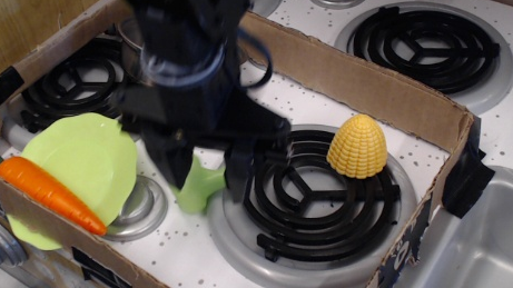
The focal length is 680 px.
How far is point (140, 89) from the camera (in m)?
0.366
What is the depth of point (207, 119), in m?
0.341
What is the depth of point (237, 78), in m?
0.364
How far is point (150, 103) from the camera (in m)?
0.359
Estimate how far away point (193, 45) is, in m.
0.300
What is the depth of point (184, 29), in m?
0.290
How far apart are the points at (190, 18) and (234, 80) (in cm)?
7.9
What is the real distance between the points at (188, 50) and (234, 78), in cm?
6.8
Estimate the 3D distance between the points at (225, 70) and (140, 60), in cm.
5.0
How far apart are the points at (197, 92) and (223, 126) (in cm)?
2.9
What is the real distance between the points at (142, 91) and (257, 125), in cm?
6.7
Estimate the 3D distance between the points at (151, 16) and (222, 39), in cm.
3.4
